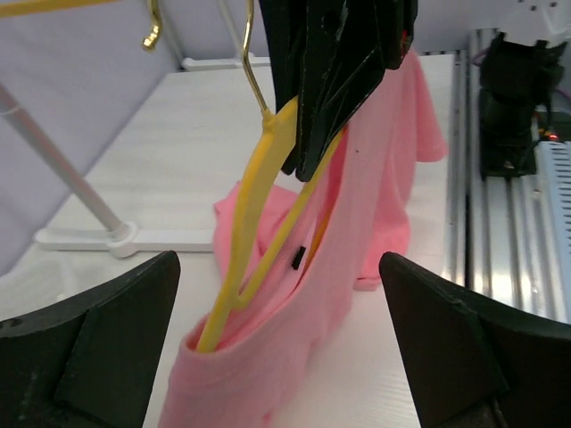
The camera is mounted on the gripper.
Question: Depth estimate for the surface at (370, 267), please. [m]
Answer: ~0.426 metres

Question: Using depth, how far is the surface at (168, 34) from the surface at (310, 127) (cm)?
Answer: ~91.0 centimetres

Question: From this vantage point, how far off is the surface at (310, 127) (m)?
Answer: ~0.175 metres

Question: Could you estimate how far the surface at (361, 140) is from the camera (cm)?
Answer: ~26.5 centimetres

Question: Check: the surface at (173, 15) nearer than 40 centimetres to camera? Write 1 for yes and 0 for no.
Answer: 0

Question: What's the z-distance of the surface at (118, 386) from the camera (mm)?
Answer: ~94 millimetres

